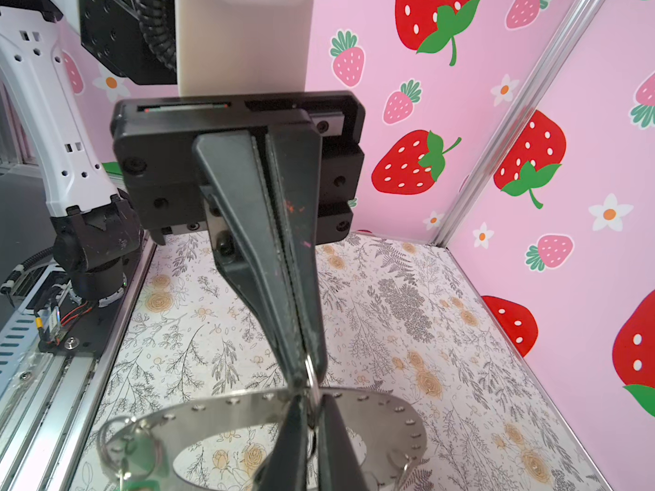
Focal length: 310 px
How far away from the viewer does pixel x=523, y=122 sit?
29.0 inches

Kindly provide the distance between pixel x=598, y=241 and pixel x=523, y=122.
11.8 inches

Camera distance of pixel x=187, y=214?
5.4 inches

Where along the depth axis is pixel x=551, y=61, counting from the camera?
26.2 inches

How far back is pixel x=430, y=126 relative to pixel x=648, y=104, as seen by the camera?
7.7 inches

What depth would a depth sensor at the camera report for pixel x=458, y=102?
27.8 inches

